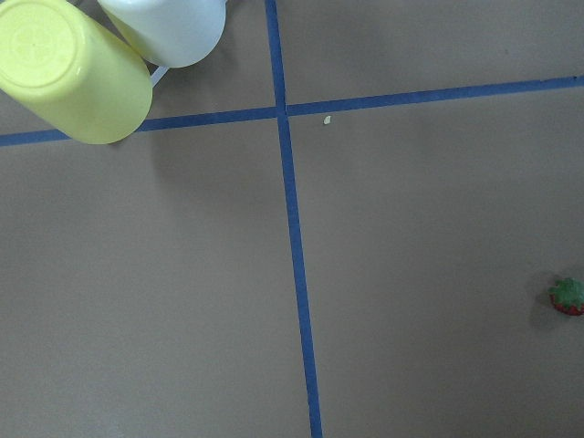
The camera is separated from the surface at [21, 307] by 368 millimetres.
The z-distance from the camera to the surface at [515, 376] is 380 millimetres.
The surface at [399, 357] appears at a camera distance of 378 millimetres.
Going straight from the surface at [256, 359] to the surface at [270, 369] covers 15 millimetres.
